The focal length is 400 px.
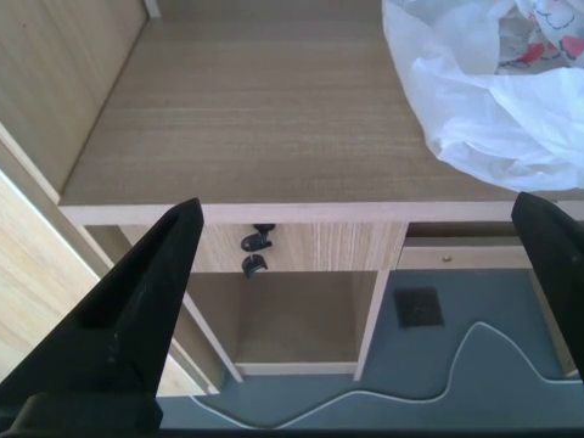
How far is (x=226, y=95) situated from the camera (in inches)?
17.31

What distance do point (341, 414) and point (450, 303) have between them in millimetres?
390

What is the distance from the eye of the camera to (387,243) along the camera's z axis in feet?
1.353

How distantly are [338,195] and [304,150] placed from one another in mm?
64

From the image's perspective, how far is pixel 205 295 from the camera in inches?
24.90

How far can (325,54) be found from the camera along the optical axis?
1.571 ft

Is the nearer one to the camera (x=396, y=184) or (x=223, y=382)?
(x=396, y=184)

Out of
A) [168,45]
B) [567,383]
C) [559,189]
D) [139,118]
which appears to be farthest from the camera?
[567,383]

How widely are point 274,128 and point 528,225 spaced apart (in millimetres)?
320

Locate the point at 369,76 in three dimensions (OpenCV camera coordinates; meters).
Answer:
(0.089, -0.162, 0.451)

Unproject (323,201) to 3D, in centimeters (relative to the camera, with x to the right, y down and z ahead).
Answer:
(2.8, -1.5, 34.4)

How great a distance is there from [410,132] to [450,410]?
0.731 meters

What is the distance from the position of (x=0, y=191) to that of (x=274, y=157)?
0.732 feet

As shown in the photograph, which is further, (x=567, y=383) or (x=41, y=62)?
(x=567, y=383)

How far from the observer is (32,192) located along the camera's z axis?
341 millimetres

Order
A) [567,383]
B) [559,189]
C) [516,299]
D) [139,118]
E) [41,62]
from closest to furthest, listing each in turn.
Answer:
[559,189] → [41,62] → [139,118] → [567,383] → [516,299]

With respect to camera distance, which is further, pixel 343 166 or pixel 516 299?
pixel 516 299

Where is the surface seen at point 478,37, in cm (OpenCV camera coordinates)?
(22.0, -21.3, 45.4)

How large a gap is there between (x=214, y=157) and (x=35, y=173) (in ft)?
0.474

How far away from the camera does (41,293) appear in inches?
18.46

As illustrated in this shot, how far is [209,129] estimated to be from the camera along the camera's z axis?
16.02 inches

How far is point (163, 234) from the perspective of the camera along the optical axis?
108 millimetres

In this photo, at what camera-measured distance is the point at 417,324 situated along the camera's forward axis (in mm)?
969
